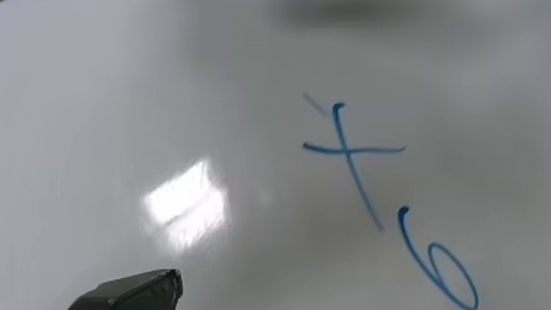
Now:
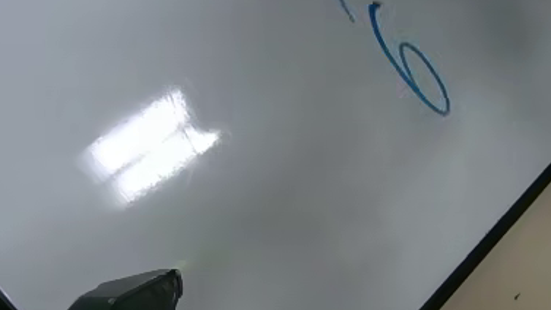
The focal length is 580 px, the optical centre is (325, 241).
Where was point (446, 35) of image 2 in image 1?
[475, 229]
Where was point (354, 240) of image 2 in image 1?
out of view
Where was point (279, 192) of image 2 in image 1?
out of view
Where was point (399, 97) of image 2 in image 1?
[428, 298]
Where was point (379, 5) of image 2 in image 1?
[408, 208]
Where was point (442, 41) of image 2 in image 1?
[470, 236]
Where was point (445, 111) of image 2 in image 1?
[473, 307]
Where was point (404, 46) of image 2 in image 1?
[433, 246]
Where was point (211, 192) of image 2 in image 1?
out of view
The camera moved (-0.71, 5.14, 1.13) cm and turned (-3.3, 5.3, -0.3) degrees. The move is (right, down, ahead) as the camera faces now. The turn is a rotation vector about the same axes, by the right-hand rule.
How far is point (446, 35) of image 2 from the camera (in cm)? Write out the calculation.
In image 1: (475, 229)
Lens distortion: small
With the camera's turn undone = (475, 229) rotated by (3.3, -5.3, 0.3) degrees = (419, 197)
Parallax in y = 197 - 35 = 162 px
Pixels from centre = 197 - 241 = -44 px
Depth = (focal length × move down - pixels from centre × move ahead) / parallax = (580 × 5.14 - (-44) × 1.13) / 162 = (2981.2 - (-49.72)) / 162 = 3030.92 / 162 = 18.7 cm
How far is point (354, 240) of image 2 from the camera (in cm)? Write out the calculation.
In image 1: out of view, so can't triangulate
Depth by eye ≈ 16.1 cm
